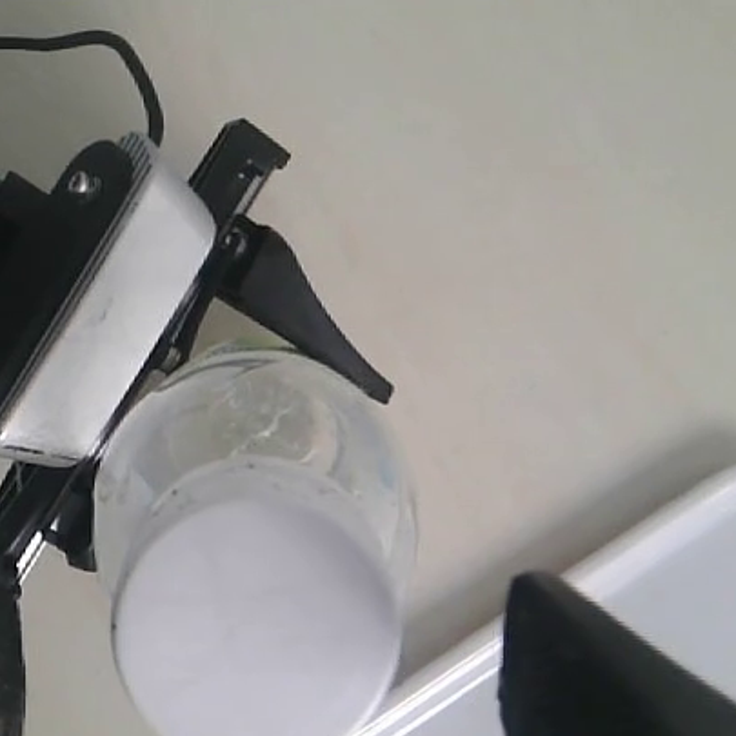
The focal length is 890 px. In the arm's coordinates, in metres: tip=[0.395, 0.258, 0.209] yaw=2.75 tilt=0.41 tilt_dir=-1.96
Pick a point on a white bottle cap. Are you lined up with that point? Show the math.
White bottle cap: at (253, 633)
Where the gripper would land: (267, 644)
Gap right in the picture ≈ -0.002 m
Gap up in the picture ≈ 0.002 m
Picture right, in the arm's axes = (cos(yaw), sin(yaw)) = (cos(2.75), sin(2.75)) = (-0.924, 0.382)
Picture up, in the arm's axes = (-sin(yaw), cos(yaw)) = (-0.382, -0.924)
Move = gap right × picture right + gap up × picture up = -0.002 × (-0.924, 0.382) + 0.002 × (-0.382, -0.924) = (0.001, -0.003) m
Target = tip + move = (0.395, 0.258) + (0.001, -0.003) = (0.396, 0.255) m
Length of the move = √(0.001² + (-0.003)²) = 0.003 m
Lined up (within 0.02 m)? 0.003 < 0.02, so yes
